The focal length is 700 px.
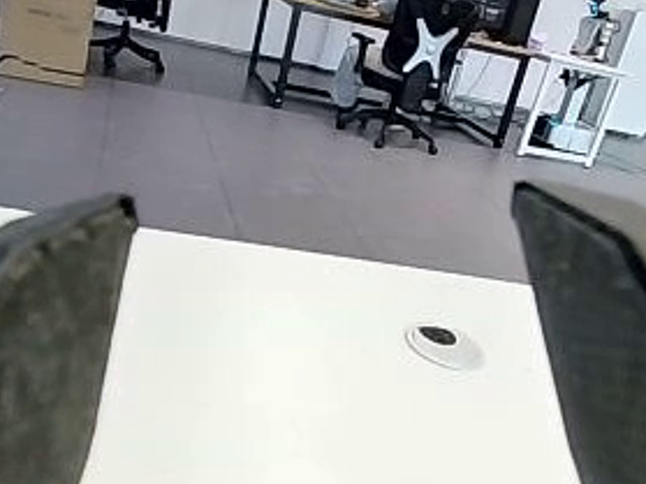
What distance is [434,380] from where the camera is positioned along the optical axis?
1.697 feet

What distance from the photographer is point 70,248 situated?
0.08m

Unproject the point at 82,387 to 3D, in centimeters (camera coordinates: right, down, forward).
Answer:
(-2.8, 1.7, 8.3)

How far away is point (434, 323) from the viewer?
59.8cm

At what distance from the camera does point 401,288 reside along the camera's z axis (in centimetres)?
63.7

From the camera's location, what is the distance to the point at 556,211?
86mm

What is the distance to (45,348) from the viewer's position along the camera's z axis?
0.242 ft

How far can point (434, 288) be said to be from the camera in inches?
25.82

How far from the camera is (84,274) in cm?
8.3

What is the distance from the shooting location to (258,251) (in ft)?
2.05
